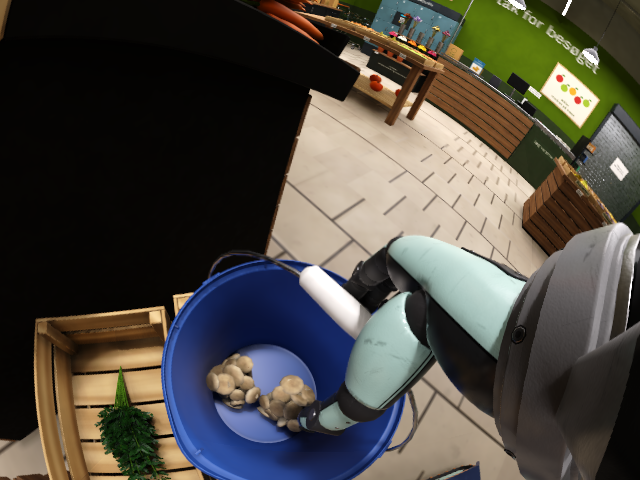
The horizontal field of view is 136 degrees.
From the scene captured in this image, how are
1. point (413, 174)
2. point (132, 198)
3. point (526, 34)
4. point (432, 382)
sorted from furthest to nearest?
point (526, 34) > point (413, 174) > point (432, 382) > point (132, 198)

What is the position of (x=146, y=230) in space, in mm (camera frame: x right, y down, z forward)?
(-335, -18, 449)

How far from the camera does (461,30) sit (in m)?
4.041

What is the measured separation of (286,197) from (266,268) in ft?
3.642

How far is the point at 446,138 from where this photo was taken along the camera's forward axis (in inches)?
116.94

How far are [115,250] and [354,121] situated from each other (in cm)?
232.1

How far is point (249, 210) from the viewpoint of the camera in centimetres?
70.6

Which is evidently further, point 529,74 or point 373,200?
point 529,74

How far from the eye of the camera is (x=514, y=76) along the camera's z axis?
285.7cm

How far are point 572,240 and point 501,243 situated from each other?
2324mm

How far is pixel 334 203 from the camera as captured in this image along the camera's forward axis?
1.499 meters

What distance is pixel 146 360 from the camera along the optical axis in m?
0.413

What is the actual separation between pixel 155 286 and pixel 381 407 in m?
0.662

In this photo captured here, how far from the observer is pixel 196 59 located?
293 mm

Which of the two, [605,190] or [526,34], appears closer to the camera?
[526,34]

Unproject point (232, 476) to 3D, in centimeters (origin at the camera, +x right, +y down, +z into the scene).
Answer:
(-8.4, 22.6, 17.9)

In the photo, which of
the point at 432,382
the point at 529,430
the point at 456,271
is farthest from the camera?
the point at 432,382

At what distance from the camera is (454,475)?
0.624 meters

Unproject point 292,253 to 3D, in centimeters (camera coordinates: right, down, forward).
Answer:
(-12.3, 6.0, 120.2)

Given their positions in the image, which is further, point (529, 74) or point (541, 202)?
point (529, 74)

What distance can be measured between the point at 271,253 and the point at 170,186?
756 mm

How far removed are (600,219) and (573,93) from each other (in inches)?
158.85

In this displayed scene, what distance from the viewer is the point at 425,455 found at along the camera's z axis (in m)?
0.773
